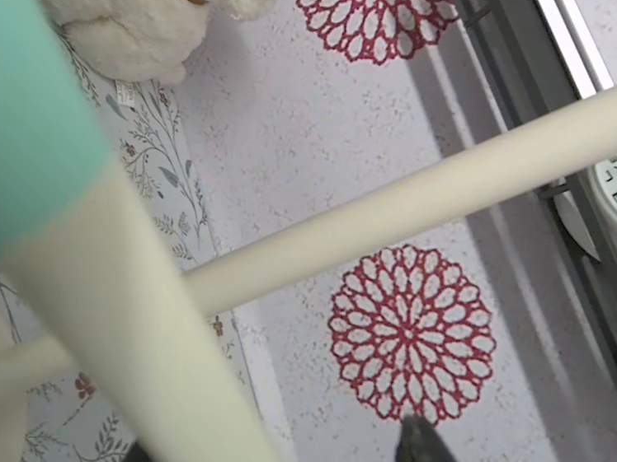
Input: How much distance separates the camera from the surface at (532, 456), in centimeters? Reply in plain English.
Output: Measured from the camera, the surface at (532, 456) is 57.5 centimeters away.
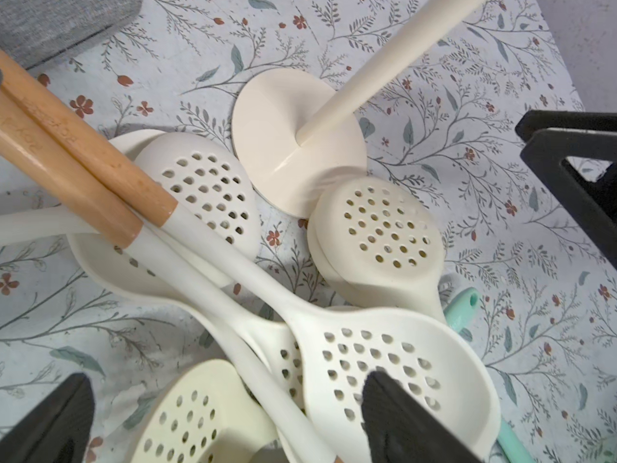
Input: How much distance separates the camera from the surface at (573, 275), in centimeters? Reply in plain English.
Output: Measured from the camera, the surface at (573, 275) is 45.6 centimeters away.
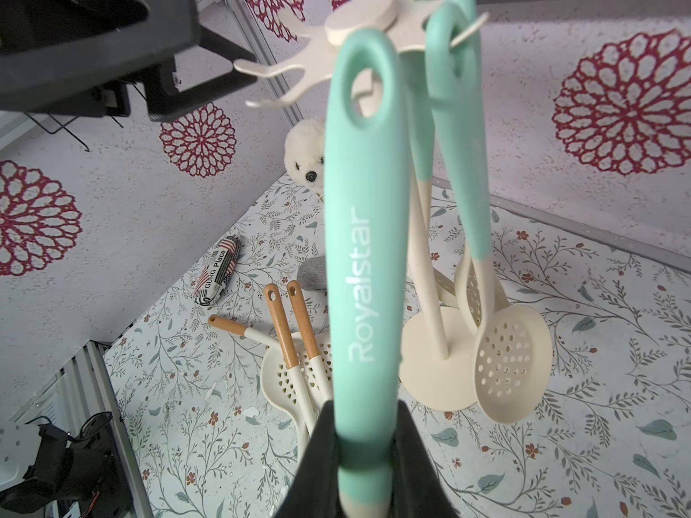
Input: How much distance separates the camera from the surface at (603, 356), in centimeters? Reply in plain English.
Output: Measured from the camera, the surface at (603, 356) is 34.7 centimeters away.
